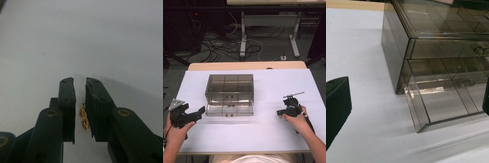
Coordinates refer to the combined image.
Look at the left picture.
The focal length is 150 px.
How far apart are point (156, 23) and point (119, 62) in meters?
0.043

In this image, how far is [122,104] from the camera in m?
0.115

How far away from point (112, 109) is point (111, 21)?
0.289ft

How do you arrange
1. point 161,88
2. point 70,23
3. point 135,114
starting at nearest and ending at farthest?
1. point 135,114
2. point 161,88
3. point 70,23

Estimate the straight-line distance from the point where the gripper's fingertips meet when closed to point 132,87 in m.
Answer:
0.041

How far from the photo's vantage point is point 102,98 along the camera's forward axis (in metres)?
0.076

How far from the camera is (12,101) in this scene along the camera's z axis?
132 mm

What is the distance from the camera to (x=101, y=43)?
0.129m

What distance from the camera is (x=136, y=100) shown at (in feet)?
0.374

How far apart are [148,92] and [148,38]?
0.143 ft

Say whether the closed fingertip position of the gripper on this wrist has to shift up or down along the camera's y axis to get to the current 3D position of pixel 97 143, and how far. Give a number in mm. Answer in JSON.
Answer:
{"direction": "down", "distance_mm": 40}

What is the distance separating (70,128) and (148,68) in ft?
0.257

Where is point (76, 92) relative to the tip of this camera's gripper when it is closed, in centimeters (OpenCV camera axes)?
(-0.2, 0.2, 1.1)

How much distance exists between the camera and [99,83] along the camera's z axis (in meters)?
0.091

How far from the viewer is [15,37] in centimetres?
14.7

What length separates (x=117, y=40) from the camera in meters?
0.127

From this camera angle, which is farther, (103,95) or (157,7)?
(157,7)

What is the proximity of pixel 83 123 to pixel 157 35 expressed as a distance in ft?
0.296

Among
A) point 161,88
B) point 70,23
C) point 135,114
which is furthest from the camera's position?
point 70,23

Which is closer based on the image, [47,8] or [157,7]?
[157,7]

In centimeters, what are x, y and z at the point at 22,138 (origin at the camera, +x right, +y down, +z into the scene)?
(-2.4, 2.3, 5.9)

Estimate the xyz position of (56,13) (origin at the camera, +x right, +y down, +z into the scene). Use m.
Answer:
(-0.025, -0.067, 0.144)

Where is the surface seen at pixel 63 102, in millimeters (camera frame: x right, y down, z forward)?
(-9, 11, 74)

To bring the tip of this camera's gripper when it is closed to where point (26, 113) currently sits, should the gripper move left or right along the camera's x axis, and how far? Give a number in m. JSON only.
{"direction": "left", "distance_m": 0.046}

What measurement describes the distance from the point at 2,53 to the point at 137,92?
13.3 centimetres

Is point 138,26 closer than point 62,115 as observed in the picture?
No

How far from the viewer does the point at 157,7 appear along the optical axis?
0.127m
